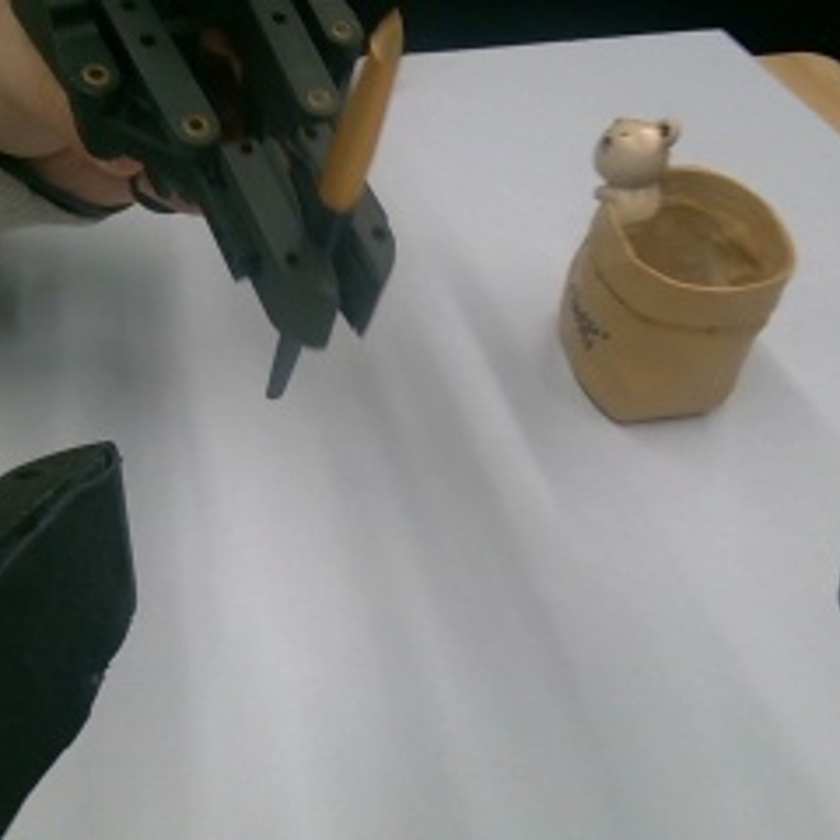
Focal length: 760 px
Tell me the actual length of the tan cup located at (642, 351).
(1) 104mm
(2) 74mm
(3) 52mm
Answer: 1
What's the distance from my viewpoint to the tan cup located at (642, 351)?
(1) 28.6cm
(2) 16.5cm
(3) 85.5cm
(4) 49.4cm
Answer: 1
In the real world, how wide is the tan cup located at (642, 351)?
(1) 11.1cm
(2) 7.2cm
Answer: 2
